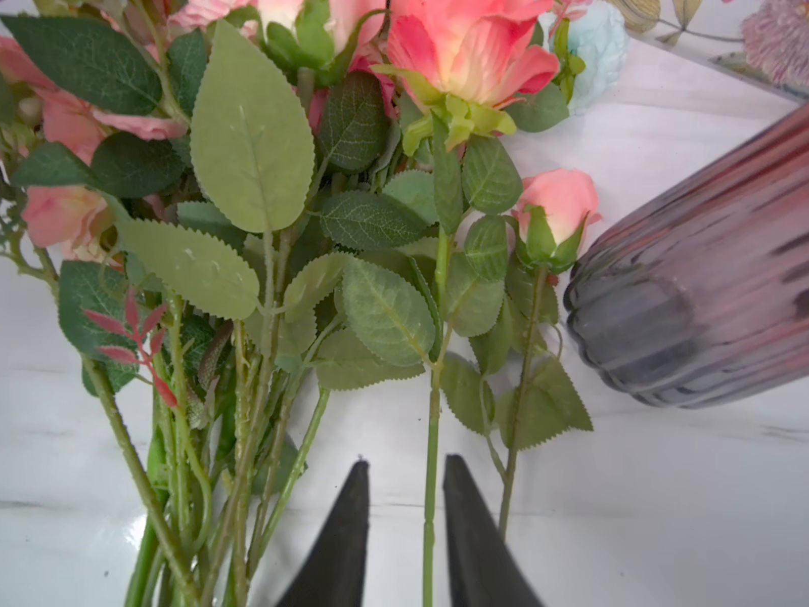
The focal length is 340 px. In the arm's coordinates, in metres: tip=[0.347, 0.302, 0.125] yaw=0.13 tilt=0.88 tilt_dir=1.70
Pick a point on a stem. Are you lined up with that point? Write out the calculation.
Stem: pixel (541, 270)
Where the gripper would land, going straight down: (406, 469)
Error right in the picture ≈ 0.083 m
Error up in the picture ≈ 0.103 m
Picture right, in the arm's axes = (cos(yaw), sin(yaw)) = (cos(0.13), sin(0.13)) = (0.992, 0.130)
Picture up, in the arm's axes = (-sin(yaw), cos(yaw)) = (-0.130, 0.992)
Move = error right · picture right + error up · picture up = 0.083 · (0.992, 0.130) + 0.103 · (-0.130, 0.992) = (0.069, 0.113) m
Target = tip + move = (0.347, 0.302) + (0.069, 0.113) = (0.416, 0.415) m
Length of the move = √(0.069² + 0.113²) = 0.132 m
Lined up (within 0.02 m)? 0.132 ≥ 0.02, so no
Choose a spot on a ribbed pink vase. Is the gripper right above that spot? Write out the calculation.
Ribbed pink vase: pixel (736, 289)
Where the gripper would land, going straight down: (406, 469)
Error right in the picture ≈ 0.119 m
Error up in the picture ≈ 0.058 m
Picture right, in the arm's axes = (cos(yaw), sin(yaw)) = (cos(0.13), sin(0.13)) = (0.992, 0.130)
Picture up, in the arm's axes = (-sin(yaw), cos(yaw)) = (-0.130, 0.992)
Move = error right · picture right + error up · picture up = 0.119 · (0.992, 0.130) + 0.058 · (-0.130, 0.992) = (0.111, 0.073) m
Target = tip + move = (0.347, 0.302) + (0.111, 0.073) = (0.458, 0.375) m
Length of the move = √(0.111² + 0.073²) = 0.133 m
Lined up (within 0.02 m)? 0.133 ≥ 0.02, so no
